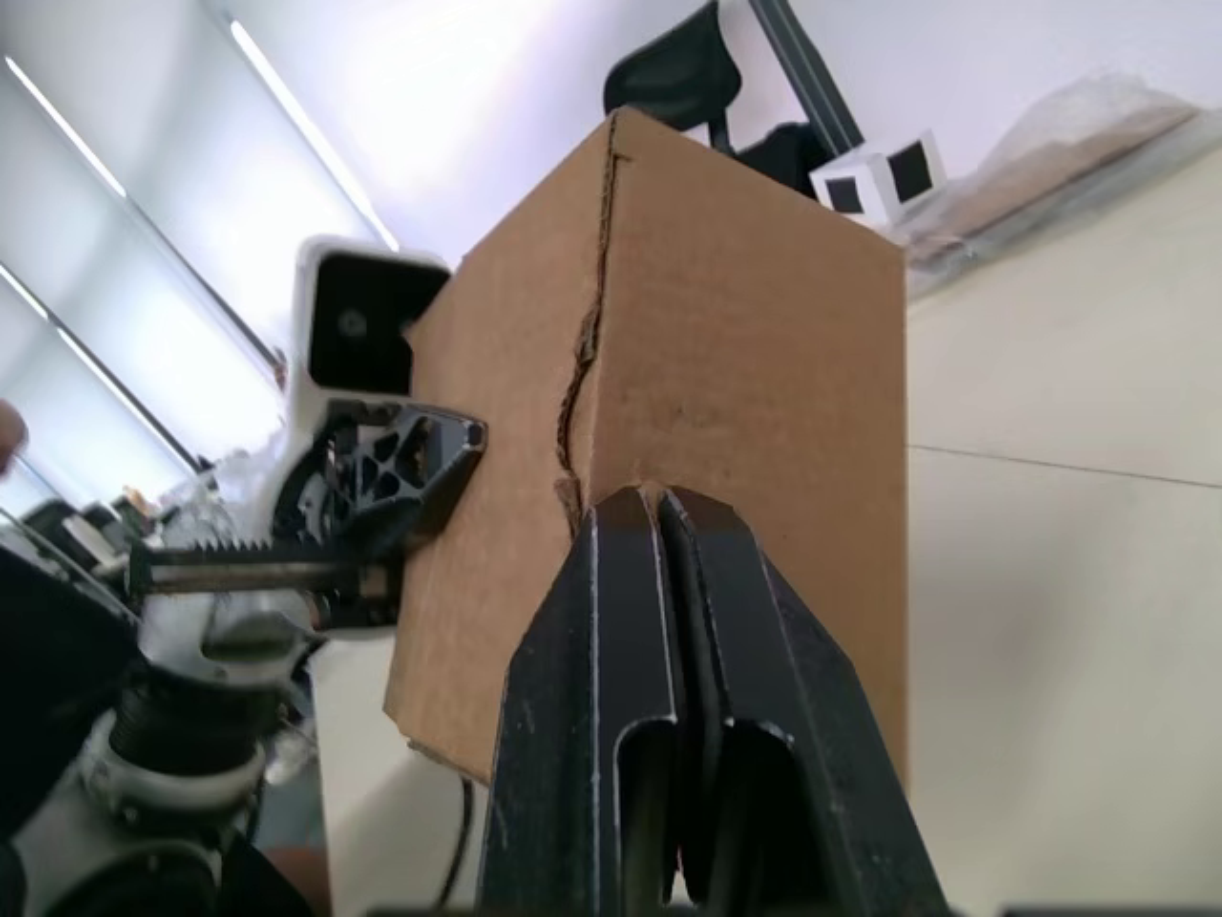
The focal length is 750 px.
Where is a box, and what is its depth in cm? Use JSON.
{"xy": [669, 319], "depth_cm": 11.3}
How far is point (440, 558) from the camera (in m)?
0.15
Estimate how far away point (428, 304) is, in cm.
22.2
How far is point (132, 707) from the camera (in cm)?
28.5
